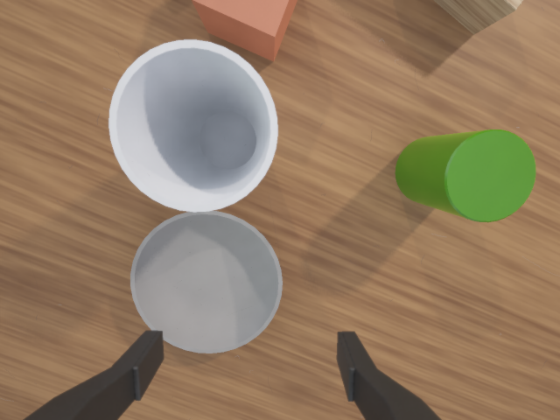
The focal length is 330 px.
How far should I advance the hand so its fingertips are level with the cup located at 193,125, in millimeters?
124 millimeters.
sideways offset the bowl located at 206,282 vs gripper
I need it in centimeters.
Left by 4.8 centimeters.
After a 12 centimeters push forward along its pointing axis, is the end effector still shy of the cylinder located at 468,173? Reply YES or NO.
NO.
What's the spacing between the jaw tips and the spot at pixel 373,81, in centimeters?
20.8 centimeters.
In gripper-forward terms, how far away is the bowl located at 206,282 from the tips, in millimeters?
142 millimeters.
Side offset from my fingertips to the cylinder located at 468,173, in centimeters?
Right by 11.5 centimeters.
